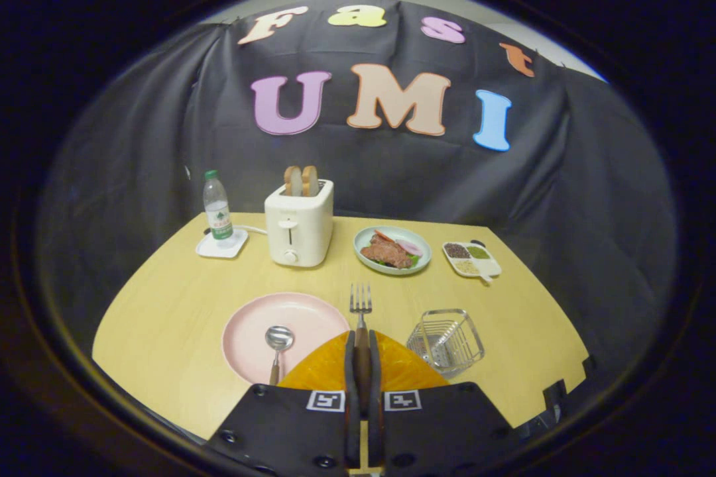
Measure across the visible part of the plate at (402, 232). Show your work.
Actual span ≈ 20.7 cm
Edges: (354, 245), (430, 256)
Span in the image = √((430 − 354)² + (256 − 245)²) = 77 px
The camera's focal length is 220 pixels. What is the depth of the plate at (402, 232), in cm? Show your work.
Depth = focal length × actual span / span in the image = 220 × 20.7 / 77 = 59.1 cm
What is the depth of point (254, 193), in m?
0.759
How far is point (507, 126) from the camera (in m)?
0.593
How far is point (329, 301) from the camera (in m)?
0.401
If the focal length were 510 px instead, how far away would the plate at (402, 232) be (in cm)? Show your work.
Depth = focal length × actual span / span in the image = 510 × 20.7 / 77 = 137.1 cm
